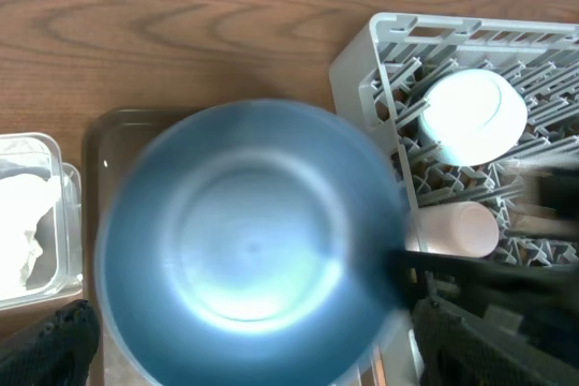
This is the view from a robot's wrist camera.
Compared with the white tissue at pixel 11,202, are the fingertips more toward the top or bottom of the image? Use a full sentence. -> The fingertips are nearer the bottom of the image than the white tissue at pixel 11,202.
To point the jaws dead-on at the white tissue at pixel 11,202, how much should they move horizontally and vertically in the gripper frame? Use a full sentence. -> The in-plane displacement from the gripper axis to the white tissue at pixel 11,202 amounts to 9.1 inches to the left and 3.1 inches down.
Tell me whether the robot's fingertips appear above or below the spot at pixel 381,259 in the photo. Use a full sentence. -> The robot's fingertips appear below the spot at pixel 381,259 in the photo.
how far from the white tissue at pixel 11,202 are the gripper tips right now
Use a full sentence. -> The gap from the gripper tips to the white tissue at pixel 11,202 is around 12.9 inches.
